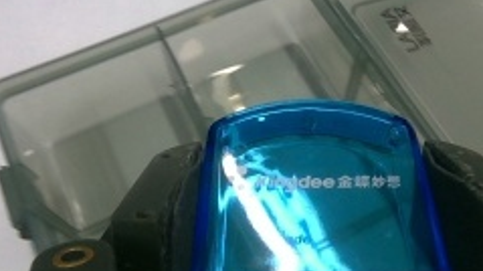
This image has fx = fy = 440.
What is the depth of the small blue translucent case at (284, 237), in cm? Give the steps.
True span ≈ 4.8 cm
Opposite edges: (195, 237), (439, 237)
Span in the image = 439 - 195 = 244 px
Depth = focal length · true span / span in the image = 440 · 4.8 / 244 = 8.7 cm
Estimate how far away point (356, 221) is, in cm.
8.7
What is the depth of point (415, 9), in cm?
21.3
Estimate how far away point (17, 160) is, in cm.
14.8
